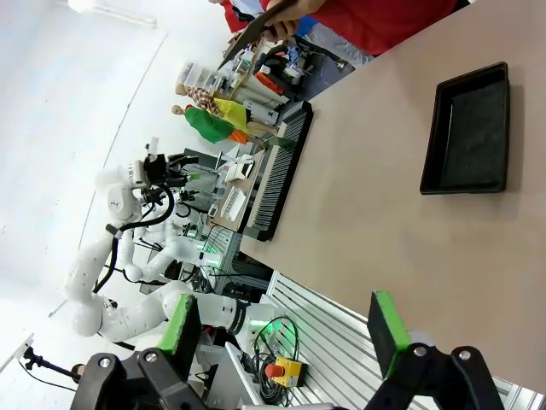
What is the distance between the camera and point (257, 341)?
3.298 ft

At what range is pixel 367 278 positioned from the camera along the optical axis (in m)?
0.49

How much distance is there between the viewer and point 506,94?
294mm

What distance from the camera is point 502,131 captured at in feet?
1.00

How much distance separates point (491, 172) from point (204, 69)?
221.32 inches

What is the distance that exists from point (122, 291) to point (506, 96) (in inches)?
217.51

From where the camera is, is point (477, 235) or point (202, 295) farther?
point (202, 295)

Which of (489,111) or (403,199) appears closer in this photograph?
(489,111)

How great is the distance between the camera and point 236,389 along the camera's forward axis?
3.318ft

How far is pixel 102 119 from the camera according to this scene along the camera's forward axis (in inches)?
179.67

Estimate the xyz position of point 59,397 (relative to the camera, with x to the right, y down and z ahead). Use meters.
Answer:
(-2.211, 1.908, 2.175)

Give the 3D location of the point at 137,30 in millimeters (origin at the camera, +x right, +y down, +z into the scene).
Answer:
(-2453, -3254, 4473)

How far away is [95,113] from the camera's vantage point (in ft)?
14.71

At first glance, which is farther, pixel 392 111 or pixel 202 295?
pixel 202 295

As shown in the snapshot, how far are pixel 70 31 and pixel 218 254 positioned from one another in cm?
505.7

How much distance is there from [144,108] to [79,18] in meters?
2.27

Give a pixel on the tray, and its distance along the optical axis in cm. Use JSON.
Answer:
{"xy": [470, 128], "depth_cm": 36.0}

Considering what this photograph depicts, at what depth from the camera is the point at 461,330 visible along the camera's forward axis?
290 millimetres
